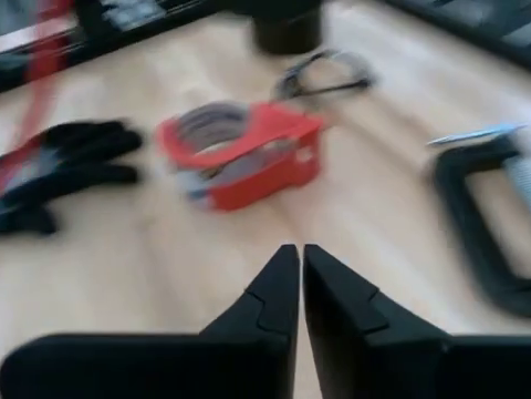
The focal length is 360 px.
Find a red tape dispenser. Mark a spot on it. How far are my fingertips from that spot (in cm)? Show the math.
Where the fingertips would meet: pixel (303, 257), depth ≈ 10.9 cm
Red tape dispenser: pixel (242, 150), depth ≈ 27.1 cm
Forward = object depth - fingertip depth = 27.1 - 10.9 = 16.2 cm
Right of the fingertips ≈ -3.0 cm
Down from the fingertips ≈ -5.3 cm
Total distance = √(forward² + right² + down²) = √(16.2² + (-3.0)² + (-5.3)²) = 17.3 cm
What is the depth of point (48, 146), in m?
0.360
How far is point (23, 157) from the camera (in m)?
0.361
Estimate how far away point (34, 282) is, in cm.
28.6
